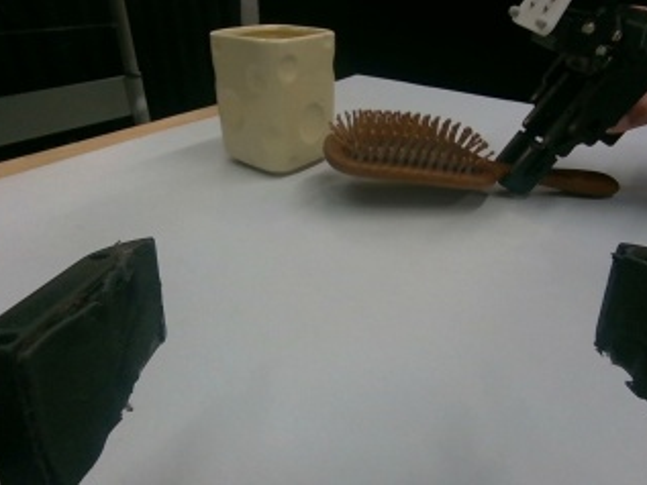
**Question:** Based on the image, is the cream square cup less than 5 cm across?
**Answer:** no

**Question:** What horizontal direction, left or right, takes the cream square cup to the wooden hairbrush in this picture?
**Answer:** right

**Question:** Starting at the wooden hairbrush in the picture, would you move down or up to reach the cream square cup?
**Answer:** up

